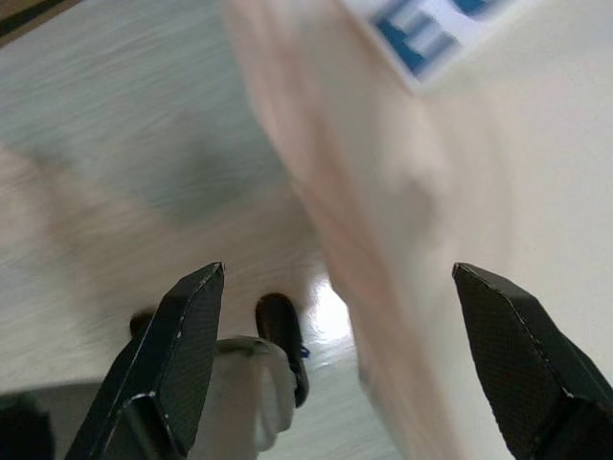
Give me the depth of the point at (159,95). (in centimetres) 65.7 cm
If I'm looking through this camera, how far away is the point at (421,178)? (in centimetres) 17.2 cm
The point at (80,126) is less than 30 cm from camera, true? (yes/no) no
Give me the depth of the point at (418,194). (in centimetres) 17.2 cm
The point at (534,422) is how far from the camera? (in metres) 0.074 m
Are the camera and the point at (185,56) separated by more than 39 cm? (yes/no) yes
